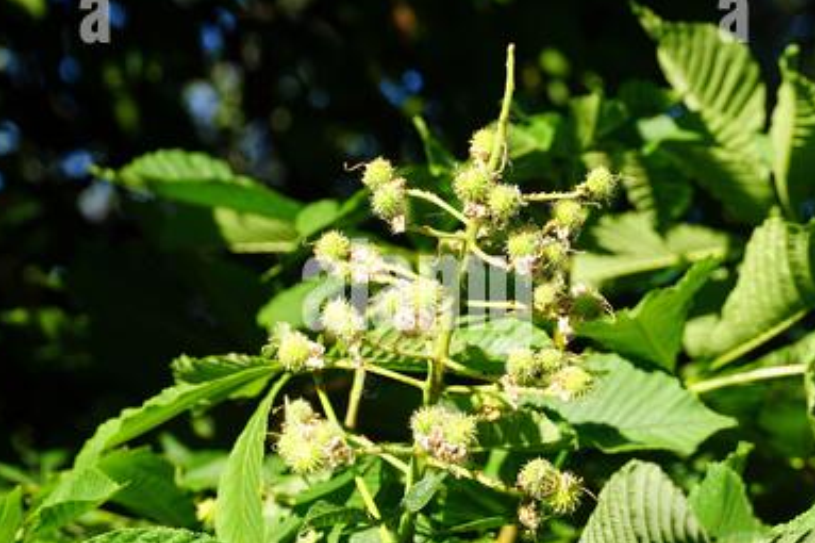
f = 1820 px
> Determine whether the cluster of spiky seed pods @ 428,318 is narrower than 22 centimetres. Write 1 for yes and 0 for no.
1
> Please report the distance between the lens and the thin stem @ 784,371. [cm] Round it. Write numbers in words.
one hundred five centimetres
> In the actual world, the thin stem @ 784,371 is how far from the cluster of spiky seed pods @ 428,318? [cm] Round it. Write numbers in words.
twenty-nine centimetres
